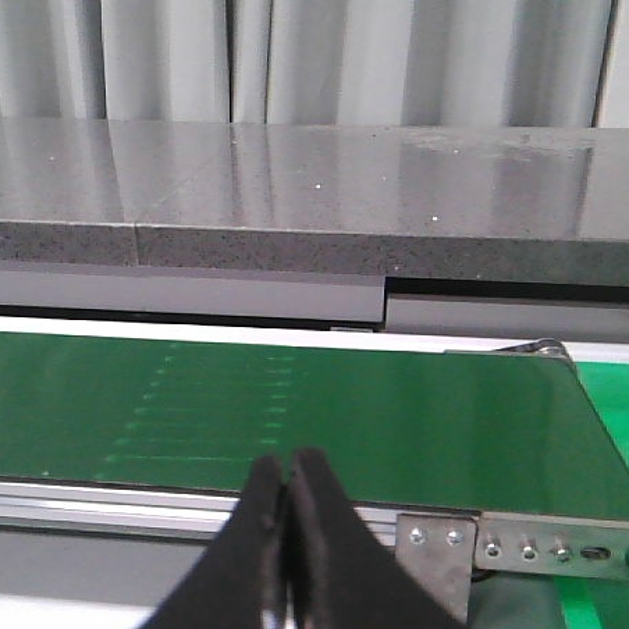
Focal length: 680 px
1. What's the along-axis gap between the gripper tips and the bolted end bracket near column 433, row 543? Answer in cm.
14.9 cm
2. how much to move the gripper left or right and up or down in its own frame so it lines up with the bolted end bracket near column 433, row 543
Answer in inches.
right by 2.4 in / down by 5.0 in
